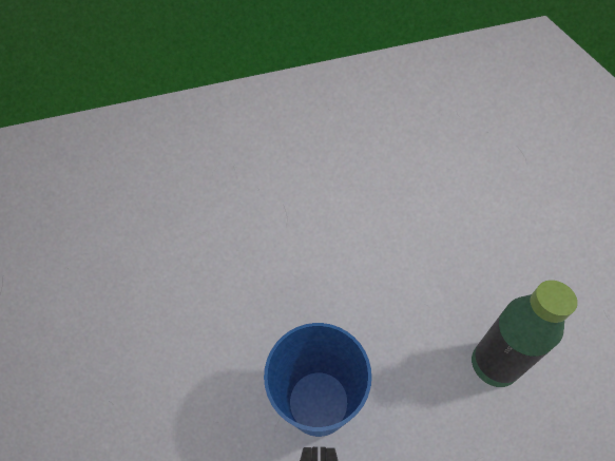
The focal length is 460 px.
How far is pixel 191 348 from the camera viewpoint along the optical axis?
49.2 centimetres

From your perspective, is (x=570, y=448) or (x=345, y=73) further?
(x=345, y=73)

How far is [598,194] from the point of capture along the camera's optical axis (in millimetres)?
594

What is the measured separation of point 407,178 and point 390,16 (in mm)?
1890

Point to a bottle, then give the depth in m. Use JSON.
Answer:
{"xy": [523, 333], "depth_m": 0.370}

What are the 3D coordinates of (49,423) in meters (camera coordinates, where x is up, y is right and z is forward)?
(-0.189, -0.253, 0.453)

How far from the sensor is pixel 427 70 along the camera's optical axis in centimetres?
75.1

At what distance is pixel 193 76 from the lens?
1.99 meters

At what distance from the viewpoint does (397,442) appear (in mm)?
433

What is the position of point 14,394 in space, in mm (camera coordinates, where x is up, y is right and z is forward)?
(-166, -298, 471)

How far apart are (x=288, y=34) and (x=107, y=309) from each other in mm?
1924

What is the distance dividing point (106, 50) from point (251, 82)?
1.71 meters

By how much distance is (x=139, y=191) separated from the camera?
24.38 inches

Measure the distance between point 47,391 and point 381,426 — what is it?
0.34 metres

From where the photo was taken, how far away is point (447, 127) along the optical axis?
673 millimetres

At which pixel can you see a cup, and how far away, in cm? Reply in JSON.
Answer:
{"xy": [318, 378], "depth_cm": 46.6}

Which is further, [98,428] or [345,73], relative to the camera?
[345,73]

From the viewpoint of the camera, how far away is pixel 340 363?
438 mm

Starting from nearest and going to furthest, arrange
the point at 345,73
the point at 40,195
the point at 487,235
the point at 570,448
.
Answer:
the point at 570,448 < the point at 487,235 < the point at 40,195 < the point at 345,73
